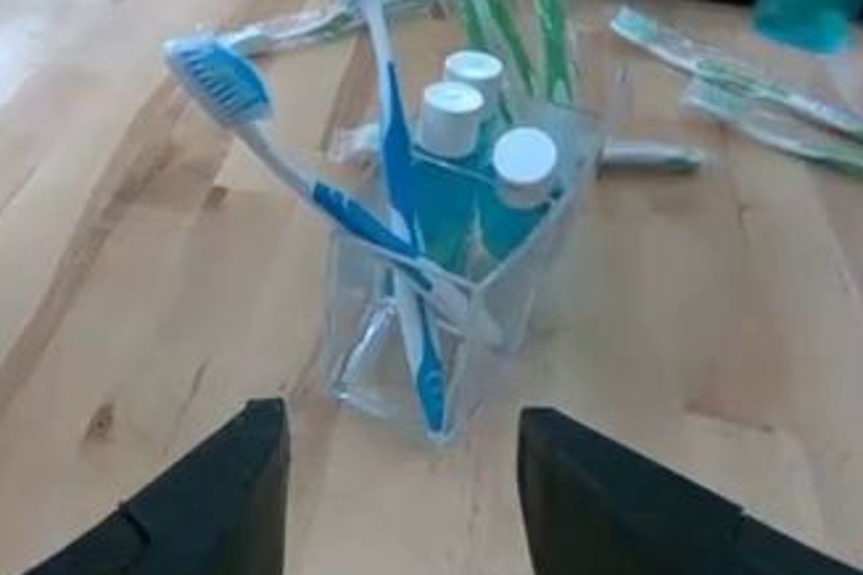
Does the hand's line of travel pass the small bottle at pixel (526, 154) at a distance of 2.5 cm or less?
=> no
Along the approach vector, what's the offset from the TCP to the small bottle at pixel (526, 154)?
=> 204 mm
